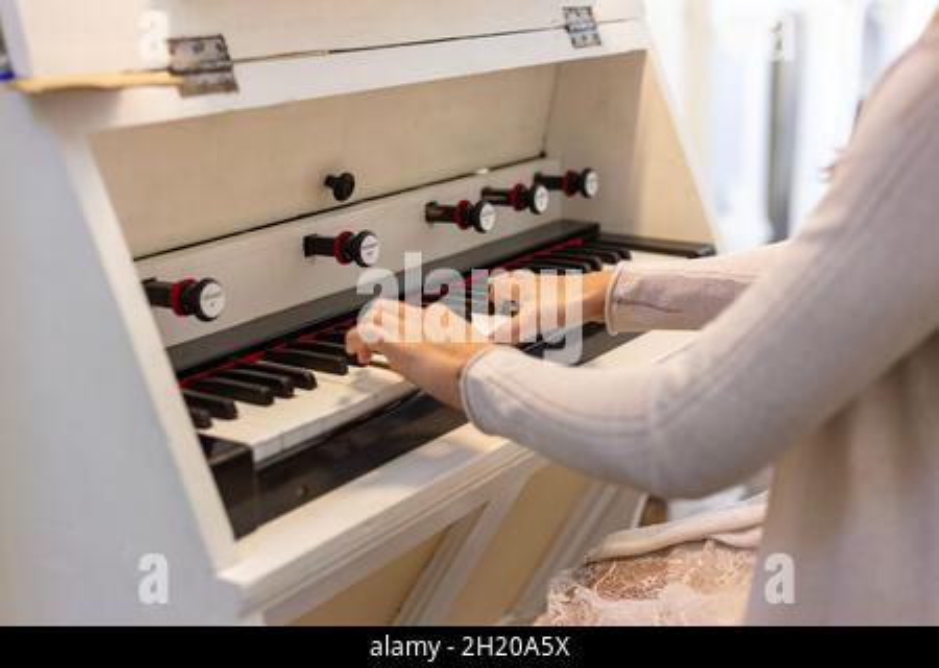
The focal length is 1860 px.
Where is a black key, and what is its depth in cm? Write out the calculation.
Position in the image: (234, 391)
Endpoints: (193, 383), (272, 397)
Span in pixels = √((272 - 193)² + (397 - 383)²) = 80 px
Real span ≈ 6.5 cm
Distance = focal length × real span / span in pixels = 1860 × 6.5 / 80 = 151.1 cm
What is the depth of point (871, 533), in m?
1.310
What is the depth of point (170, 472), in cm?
135.4
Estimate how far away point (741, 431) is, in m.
1.240
